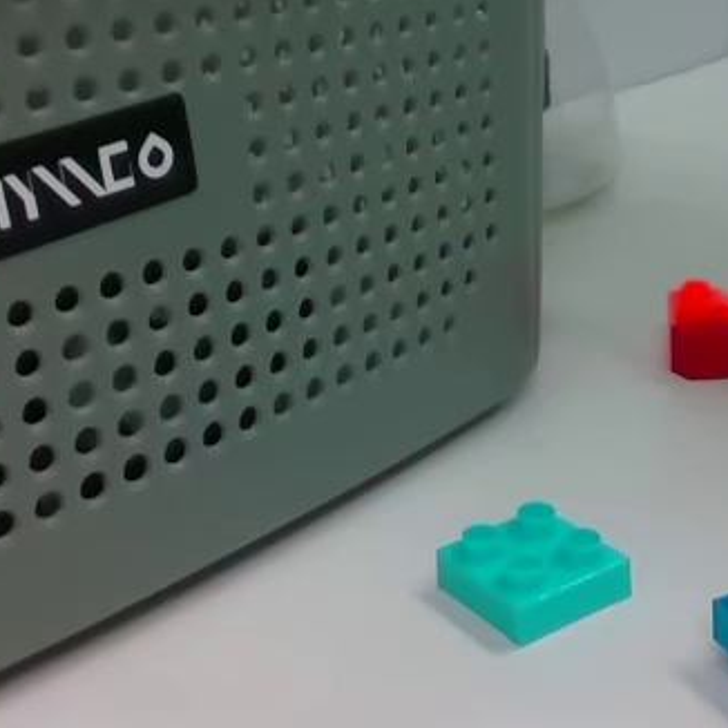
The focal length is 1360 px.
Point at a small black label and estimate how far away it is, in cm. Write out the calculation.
Pixel: (12, 197)
Edge pixels: (48, 131), (77, 230)
Apparent size = √((77 − 48)² + (230 − 131)²) = 103 px
Actual size ≈ 2.1 cm
Depth = focal length × actual size / apparent size = 1360 × 2.1 / 103 = 27.7 cm
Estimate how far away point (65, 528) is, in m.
0.28
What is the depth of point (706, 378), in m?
0.41
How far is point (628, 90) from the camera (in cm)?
85.9
